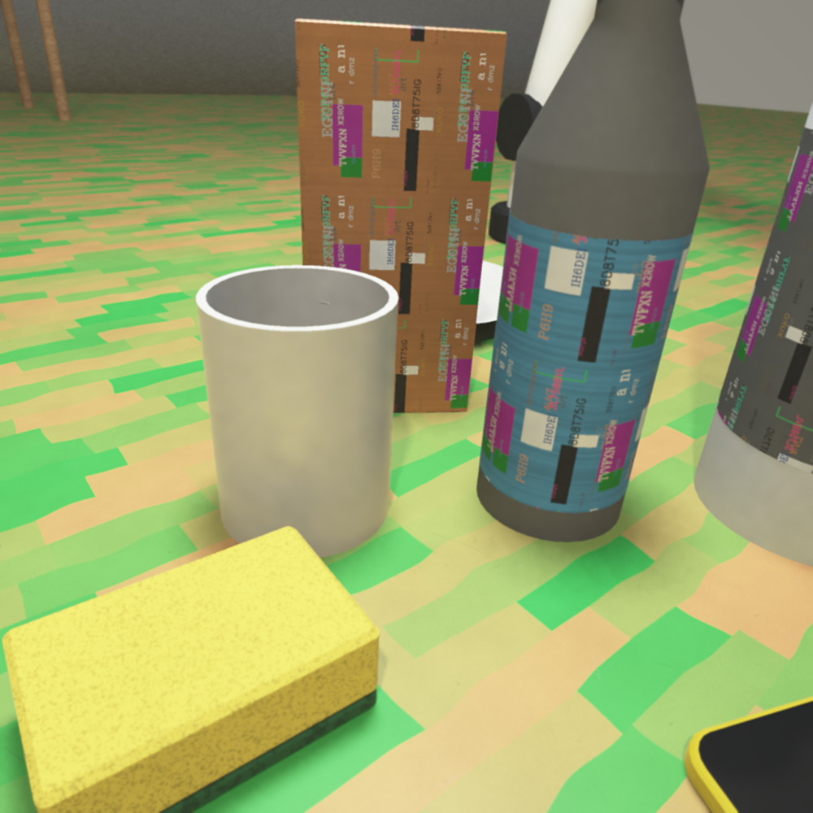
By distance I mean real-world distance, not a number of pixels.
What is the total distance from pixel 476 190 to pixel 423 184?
2.5cm

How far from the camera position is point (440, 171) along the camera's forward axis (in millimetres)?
290

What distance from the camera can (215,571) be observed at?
0.631 ft

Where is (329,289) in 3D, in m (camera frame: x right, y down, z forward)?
(-0.032, -0.048, 0.263)

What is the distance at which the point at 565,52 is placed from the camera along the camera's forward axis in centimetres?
59.1

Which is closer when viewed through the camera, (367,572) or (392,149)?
(367,572)

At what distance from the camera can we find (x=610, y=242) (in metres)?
0.20

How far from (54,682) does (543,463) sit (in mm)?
171

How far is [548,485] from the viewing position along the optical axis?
249mm

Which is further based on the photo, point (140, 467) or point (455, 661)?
point (140, 467)

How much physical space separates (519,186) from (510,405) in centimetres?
7.9

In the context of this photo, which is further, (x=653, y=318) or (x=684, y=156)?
(x=653, y=318)

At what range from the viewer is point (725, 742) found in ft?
0.58

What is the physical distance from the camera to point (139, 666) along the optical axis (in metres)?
0.16

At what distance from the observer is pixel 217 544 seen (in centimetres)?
24.9

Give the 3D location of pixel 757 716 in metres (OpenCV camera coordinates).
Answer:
(0.101, 0.089, 0.184)

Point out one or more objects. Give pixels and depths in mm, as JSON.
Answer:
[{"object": "mug", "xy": [301, 401], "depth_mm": 212}, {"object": "box", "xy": [403, 181], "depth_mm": 290}]

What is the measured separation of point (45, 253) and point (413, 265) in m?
0.43
